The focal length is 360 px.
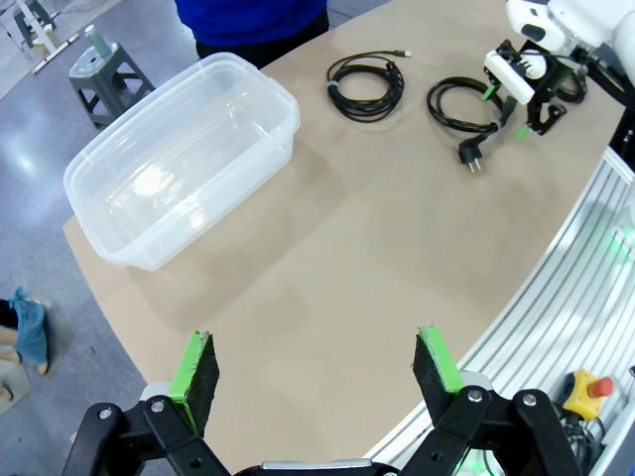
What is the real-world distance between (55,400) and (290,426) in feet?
5.04

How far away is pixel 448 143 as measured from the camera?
56.5 cm

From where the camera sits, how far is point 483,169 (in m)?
0.55

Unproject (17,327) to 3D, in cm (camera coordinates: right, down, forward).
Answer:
(-136.9, 37.6, 120.8)

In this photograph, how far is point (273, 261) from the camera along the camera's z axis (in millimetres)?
503

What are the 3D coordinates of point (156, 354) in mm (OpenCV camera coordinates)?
(-227, 155, 461)

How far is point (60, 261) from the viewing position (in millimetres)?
1497

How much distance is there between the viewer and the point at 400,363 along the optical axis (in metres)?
0.45

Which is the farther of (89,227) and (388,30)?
(388,30)

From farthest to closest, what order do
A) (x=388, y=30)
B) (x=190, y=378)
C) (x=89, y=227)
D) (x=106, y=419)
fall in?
(x=388, y=30)
(x=89, y=227)
(x=190, y=378)
(x=106, y=419)

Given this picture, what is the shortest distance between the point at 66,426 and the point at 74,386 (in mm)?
213

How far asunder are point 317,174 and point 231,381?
1.082 ft

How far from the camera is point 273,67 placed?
0.64 metres

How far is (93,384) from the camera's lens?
128.9 cm

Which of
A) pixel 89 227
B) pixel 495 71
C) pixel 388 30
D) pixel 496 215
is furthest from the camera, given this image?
pixel 388 30

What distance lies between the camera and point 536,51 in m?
0.35

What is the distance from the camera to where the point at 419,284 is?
485mm

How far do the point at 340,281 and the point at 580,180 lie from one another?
19.34 inches

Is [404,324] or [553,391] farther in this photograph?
[553,391]

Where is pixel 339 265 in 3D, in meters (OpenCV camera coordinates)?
(0.033, 0.027, 0.499)

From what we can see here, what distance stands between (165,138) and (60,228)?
1.49m

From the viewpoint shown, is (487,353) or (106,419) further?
(487,353)

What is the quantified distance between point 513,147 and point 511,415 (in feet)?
1.97
